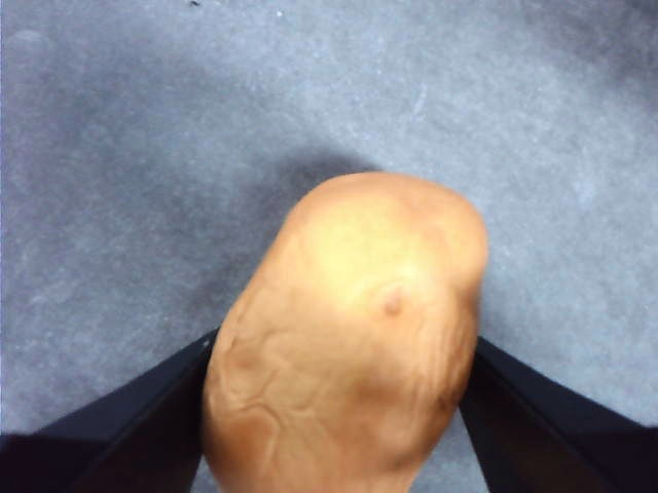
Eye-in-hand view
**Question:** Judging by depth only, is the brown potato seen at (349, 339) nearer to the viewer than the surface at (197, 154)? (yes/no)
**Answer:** yes

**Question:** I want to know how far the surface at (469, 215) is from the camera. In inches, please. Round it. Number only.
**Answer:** 4

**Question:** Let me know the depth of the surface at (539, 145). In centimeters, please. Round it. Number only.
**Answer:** 15

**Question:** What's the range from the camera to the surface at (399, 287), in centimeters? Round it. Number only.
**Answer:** 9

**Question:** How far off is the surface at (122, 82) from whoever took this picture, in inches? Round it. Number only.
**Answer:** 6

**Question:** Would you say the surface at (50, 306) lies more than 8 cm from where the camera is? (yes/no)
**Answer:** yes

